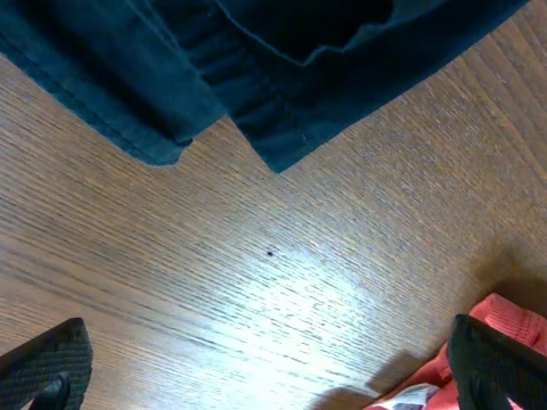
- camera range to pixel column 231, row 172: 5.5 inches
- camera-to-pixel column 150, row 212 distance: 5.7 inches
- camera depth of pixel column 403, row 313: 7.7 inches
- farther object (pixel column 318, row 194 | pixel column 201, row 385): Pixel column 201, row 385
